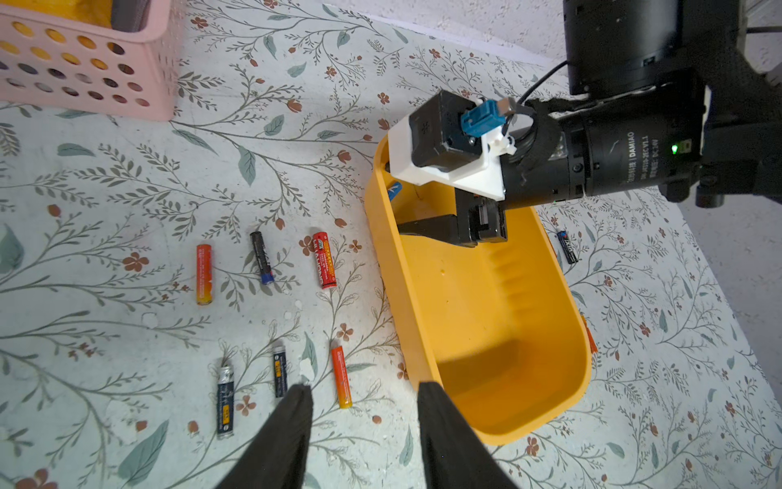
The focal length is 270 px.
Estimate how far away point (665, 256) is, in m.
0.445
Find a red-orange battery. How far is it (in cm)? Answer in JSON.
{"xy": [321, 238], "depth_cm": 24.5}
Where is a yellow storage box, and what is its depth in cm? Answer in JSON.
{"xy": [487, 320], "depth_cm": 28.5}
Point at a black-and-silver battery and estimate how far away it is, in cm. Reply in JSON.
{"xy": [226, 372], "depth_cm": 19.3}
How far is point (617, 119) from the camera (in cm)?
16.0
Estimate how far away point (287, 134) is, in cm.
28.1
